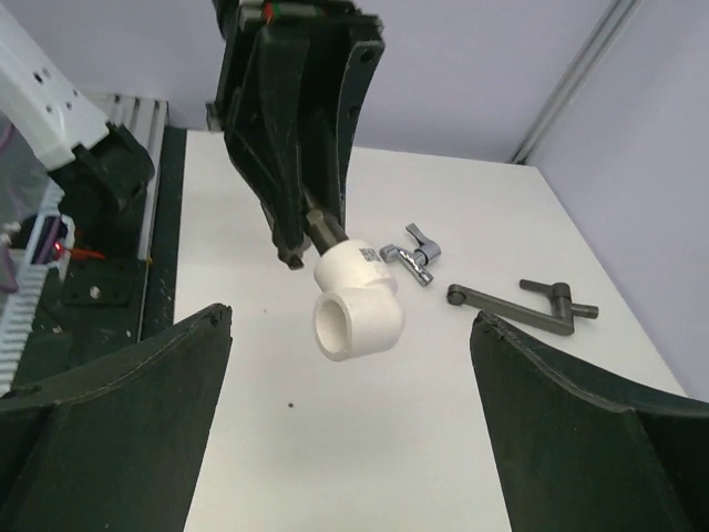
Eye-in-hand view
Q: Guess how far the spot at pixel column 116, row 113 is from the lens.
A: 26.6 inches
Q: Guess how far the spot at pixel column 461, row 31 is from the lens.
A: 28.5 inches
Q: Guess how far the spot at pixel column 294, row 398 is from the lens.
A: 18.4 inches
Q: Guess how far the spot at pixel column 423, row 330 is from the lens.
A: 22.5 inches
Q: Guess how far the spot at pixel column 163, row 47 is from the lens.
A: 26.1 inches
